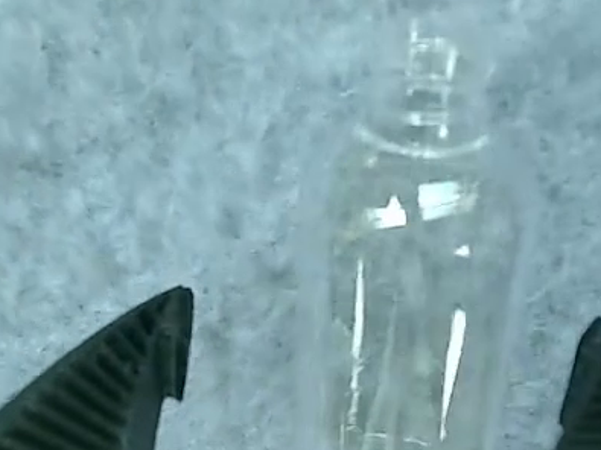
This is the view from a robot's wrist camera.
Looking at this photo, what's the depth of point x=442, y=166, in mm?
I'd say 143 mm.
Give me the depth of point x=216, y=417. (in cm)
Close to 18.0 cm.
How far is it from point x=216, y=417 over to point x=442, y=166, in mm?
About 88 mm apart.
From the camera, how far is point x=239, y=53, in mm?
I'd estimate 129 mm.
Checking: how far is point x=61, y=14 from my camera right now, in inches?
Maybe 4.9 in.
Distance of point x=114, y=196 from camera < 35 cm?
Yes
